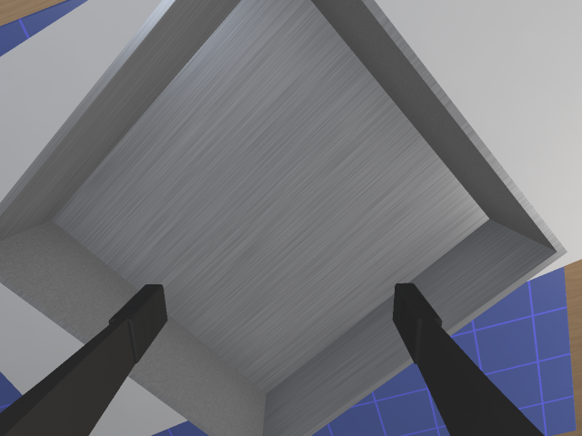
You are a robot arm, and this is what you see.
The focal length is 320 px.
The surface at [412, 414]: how much farther than the bin at [267, 209]?
Answer:
by 0.071m
The surface at [51, 224]: how much farther than the surface at [118, 103]?
Answer:
by 0.066m
Estimate the distance that separates the surface at [51, 224] and the bin at [267, 209].
Answer:
Close to 0.181m.
What distance is the surface at [337, 86] from the camera at?
Answer:
0.239m from the camera.
Is the surface at [345, 399] less than 0.1m out from the lens?
Answer:
No.
Compute the depth of the surface at [472, 318] in camera coordinates.
Answer:
Looks like 0.214m.
Range to the surface at [421, 131]?
Answer:
It's roughly 0.241m from the lens.
Based on this photo, what's the distance between the surface at [412, 414] and the surface at [337, 86]?
Answer:
Straight line: 0.336m.
